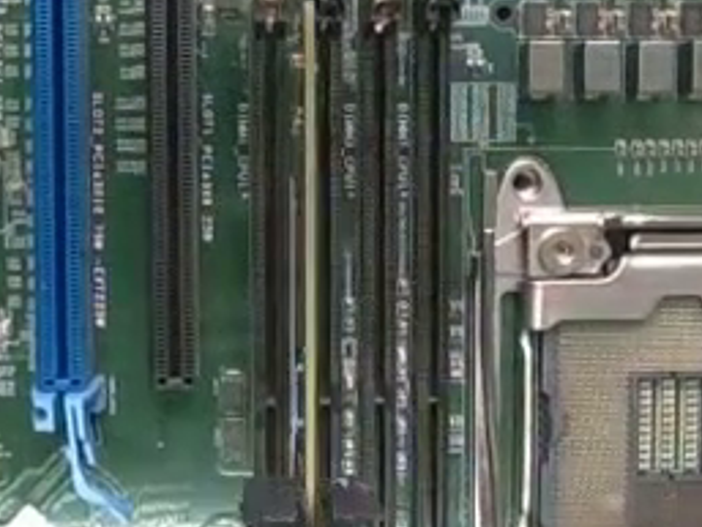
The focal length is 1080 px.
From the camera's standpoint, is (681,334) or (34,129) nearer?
(34,129)

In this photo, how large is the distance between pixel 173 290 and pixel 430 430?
5.6cm

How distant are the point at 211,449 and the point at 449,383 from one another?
48 mm

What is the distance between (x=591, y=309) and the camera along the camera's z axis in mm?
209

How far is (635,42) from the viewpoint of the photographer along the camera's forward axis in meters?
0.206

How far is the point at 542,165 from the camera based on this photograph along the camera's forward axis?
0.209m

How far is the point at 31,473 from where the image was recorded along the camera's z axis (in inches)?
8.11

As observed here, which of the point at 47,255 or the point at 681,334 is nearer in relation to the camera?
the point at 47,255

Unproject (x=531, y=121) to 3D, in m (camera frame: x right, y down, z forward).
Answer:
(0.034, -0.028, 0.209)

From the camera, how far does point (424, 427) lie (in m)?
0.210

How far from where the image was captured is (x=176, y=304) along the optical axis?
7.81 inches

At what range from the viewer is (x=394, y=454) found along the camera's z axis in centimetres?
21.2

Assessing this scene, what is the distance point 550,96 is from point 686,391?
6.4cm

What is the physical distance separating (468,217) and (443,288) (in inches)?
0.57

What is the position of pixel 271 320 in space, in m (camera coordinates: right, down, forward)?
(-0.015, 0.011, 0.206)

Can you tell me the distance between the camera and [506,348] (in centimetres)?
21.3

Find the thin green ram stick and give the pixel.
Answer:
[312,309]
